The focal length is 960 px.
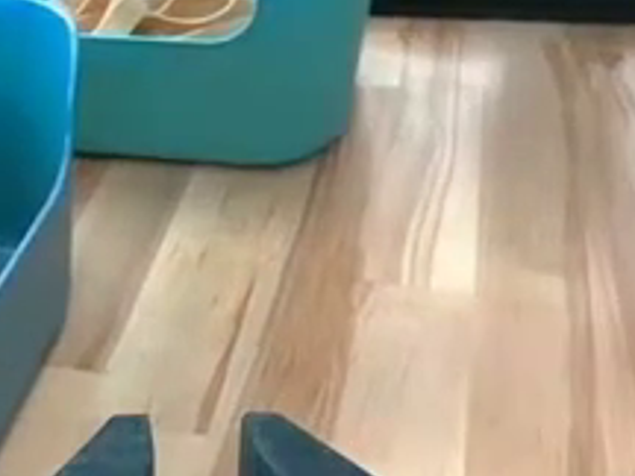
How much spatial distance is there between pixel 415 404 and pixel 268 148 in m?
0.162

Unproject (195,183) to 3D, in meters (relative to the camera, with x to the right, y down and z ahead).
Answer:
(-0.061, -0.026, 0.466)

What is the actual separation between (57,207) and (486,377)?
0.168 m

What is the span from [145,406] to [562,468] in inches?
5.66

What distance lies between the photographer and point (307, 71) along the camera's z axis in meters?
0.441

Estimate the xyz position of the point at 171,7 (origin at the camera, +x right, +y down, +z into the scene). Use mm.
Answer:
(-79, -123, 511)

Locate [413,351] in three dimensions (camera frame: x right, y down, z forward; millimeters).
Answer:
(34, 44, 376)

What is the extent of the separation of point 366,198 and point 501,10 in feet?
0.676

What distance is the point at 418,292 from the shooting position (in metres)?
0.404

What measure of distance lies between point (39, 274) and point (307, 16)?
16.8 centimetres

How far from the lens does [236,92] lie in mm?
439

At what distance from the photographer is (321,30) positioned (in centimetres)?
42.9

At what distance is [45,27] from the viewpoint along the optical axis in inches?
13.62

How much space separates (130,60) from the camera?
42.9 cm

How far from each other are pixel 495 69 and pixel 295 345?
0.247m

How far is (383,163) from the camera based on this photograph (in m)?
0.482

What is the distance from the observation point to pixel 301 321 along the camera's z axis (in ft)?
1.269

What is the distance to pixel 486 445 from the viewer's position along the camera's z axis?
33.9 centimetres
